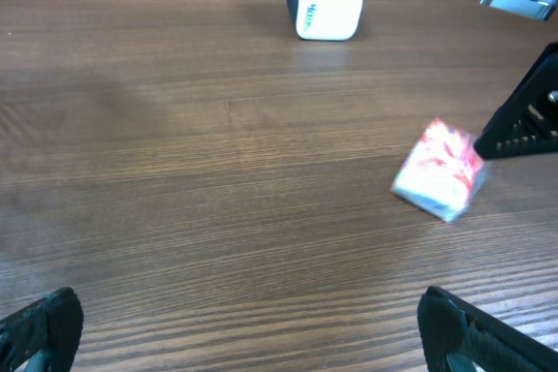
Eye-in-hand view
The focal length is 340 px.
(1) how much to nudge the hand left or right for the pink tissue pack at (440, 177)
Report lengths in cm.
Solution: Right 15.4 centimeters.
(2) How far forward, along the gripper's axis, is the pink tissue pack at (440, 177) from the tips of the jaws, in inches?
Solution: 7.1 inches.
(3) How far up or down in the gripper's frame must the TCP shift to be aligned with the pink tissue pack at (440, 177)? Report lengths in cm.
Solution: Down 4.2 centimeters.
